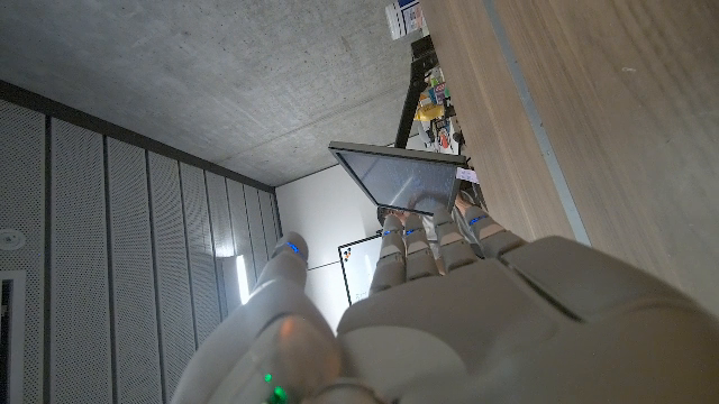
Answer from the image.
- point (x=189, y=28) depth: 984 mm
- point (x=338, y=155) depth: 741 mm
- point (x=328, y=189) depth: 2535 mm
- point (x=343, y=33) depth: 1175 mm
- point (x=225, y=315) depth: 1680 mm
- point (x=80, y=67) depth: 1019 mm
